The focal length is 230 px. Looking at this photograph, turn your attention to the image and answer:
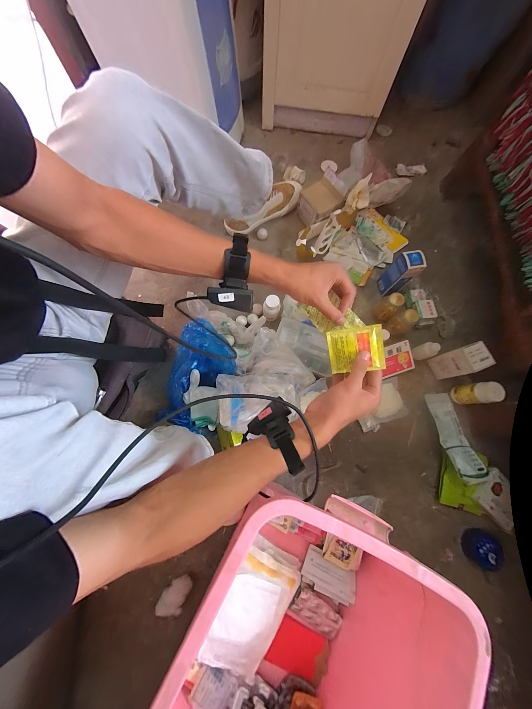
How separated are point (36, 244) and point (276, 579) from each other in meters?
0.717

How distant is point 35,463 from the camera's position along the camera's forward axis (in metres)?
0.175

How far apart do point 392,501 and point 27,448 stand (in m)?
0.676

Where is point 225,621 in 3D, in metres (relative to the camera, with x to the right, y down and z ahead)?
(-0.073, 0.486, 0.419)

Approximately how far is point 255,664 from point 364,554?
27.3cm

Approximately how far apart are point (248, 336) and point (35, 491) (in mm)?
464

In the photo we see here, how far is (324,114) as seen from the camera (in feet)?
2.550

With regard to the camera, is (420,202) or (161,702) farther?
(420,202)

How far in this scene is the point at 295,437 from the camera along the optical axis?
30.8cm

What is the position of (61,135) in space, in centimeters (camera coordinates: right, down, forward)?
(-24.9, -26.8, 28.2)

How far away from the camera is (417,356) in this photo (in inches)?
24.63

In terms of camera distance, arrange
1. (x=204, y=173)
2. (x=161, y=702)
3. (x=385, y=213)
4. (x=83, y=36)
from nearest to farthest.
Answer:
(x=161, y=702)
(x=204, y=173)
(x=83, y=36)
(x=385, y=213)

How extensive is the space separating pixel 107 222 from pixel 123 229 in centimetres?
1.6

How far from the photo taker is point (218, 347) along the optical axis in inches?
21.02

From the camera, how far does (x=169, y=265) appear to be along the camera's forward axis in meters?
0.318

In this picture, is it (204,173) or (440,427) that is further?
(440,427)

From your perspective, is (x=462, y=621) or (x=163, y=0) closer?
(x=462, y=621)

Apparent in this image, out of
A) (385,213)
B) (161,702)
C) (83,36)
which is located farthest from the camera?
(385,213)

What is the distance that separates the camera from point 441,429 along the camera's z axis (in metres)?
0.562

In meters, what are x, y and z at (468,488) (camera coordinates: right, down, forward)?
(0.485, 0.322, 0.553)

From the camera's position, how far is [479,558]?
0.520 m

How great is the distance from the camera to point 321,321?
15.25 inches

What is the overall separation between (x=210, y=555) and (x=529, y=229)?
97.3 centimetres
